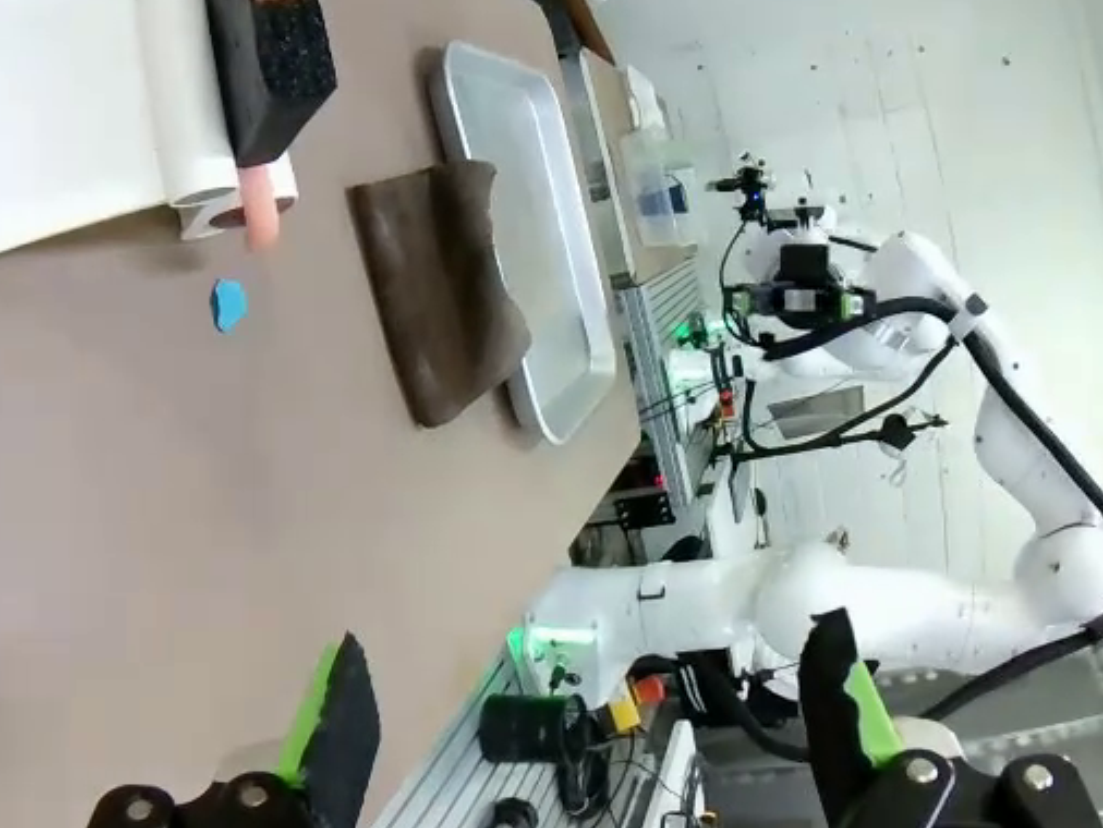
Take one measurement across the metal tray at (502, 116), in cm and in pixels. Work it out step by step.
Real size ~ 36.1 cm
Edges: (482, 50), (581, 423)
Size in the image = sqrt((581 - 482)**2 + (423 - 50)**2) = 386 px
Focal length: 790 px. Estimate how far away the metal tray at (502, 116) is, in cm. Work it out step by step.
Distance from the camera = focal length * real size / size in the image = 790 * 36.1 / 386 = 73.9 cm
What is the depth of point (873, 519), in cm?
355.2
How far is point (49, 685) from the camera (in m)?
0.242
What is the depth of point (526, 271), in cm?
75.2
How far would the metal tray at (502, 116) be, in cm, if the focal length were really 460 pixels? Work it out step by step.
Distance from the camera = focal length * real size / size in the image = 460 * 36.1 / 386 = 43.0 cm
